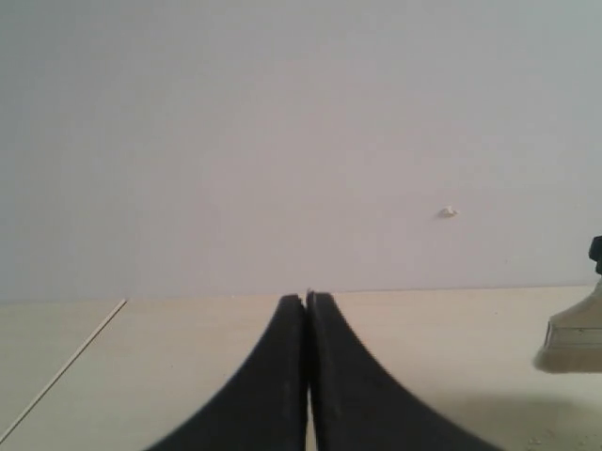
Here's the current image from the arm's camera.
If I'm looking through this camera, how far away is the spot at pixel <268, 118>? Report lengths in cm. 64.3cm.
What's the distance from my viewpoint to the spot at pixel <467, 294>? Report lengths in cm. 70.1cm.
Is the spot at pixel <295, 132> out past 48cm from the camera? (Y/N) Y.
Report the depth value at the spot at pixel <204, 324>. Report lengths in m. 0.674m.
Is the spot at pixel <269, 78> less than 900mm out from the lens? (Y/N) Y.
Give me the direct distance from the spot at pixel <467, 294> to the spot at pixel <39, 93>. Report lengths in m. 0.682m.
